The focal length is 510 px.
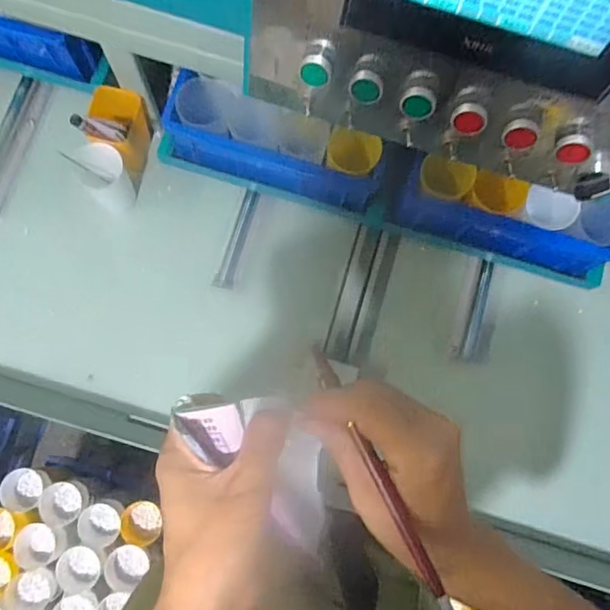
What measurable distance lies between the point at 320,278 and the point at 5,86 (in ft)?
1.81

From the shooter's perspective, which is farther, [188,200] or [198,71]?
[188,200]

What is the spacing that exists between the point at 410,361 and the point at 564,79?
414 millimetres

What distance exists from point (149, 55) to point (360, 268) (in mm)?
374

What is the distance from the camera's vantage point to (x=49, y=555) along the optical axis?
761 mm

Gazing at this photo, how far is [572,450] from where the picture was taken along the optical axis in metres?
0.72

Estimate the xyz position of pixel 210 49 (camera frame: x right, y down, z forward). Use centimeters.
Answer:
(-11.0, -29.5, 58.4)

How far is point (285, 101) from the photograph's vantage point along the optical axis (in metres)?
0.47

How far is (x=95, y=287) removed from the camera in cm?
71.9

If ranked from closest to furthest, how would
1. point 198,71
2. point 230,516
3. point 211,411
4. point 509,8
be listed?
point 230,516 < point 211,411 < point 509,8 < point 198,71

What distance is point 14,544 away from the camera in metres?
0.73

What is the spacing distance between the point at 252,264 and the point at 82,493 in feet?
1.43

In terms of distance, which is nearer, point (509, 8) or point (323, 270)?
point (509, 8)

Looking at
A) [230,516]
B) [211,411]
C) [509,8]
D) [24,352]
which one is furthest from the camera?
[24,352]

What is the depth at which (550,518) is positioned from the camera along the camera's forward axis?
0.69 m

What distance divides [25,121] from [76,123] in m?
0.16

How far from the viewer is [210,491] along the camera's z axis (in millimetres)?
261

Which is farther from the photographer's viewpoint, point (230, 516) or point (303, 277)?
point (303, 277)

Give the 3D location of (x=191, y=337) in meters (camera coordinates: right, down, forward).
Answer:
(-0.163, 0.046, 0.722)

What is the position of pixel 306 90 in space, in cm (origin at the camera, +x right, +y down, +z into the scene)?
(0.1, -18.9, 44.8)

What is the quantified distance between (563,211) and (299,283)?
0.34 m

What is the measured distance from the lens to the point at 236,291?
2.392 feet

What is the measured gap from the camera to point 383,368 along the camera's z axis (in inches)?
27.67
